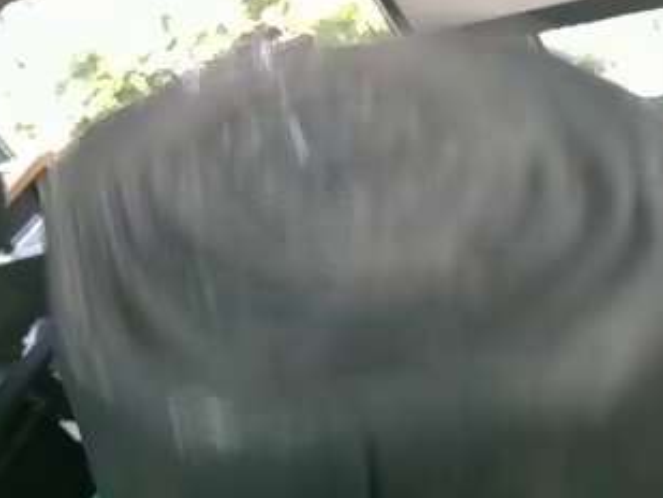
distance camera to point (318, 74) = 95 mm
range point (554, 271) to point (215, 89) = 44 mm
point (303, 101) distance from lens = 93 mm
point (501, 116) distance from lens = 87 mm
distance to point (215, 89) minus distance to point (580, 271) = 22 mm
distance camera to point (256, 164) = 86 mm
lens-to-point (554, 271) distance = 74 mm
